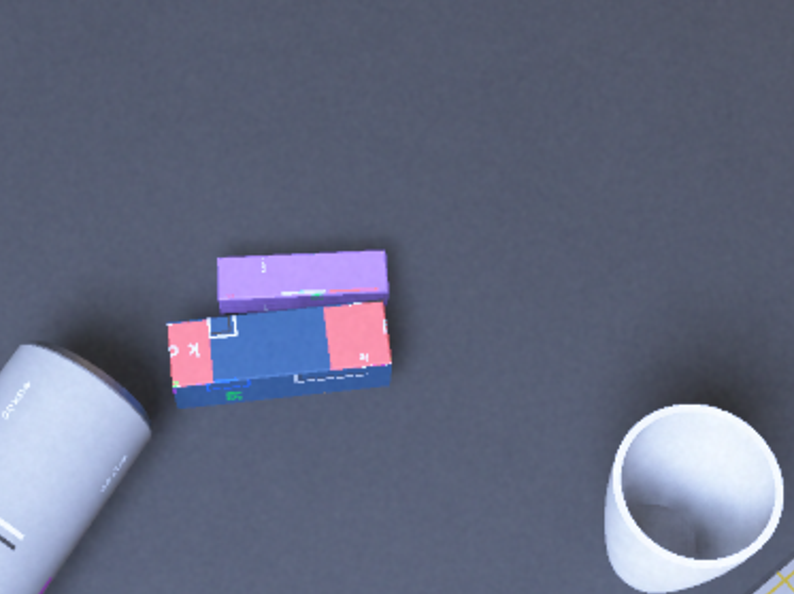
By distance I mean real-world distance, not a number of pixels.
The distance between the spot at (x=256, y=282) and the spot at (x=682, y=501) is 0.204 meters.
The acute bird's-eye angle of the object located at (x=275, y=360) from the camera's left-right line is 8°.
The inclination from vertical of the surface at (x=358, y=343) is 90°.
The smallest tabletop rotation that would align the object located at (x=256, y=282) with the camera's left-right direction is 4°.
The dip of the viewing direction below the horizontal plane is 66°.
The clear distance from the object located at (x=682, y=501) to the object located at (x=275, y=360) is 0.105 meters.
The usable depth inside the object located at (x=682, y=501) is 0.084 meters.
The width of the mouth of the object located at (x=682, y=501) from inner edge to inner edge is 0.057 meters.
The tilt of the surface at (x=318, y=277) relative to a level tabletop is 0°.
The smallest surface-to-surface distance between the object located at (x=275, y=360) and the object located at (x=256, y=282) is 0.008 meters.
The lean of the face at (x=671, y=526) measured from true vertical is 89°.
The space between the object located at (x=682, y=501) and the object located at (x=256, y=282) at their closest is 0.131 meters.
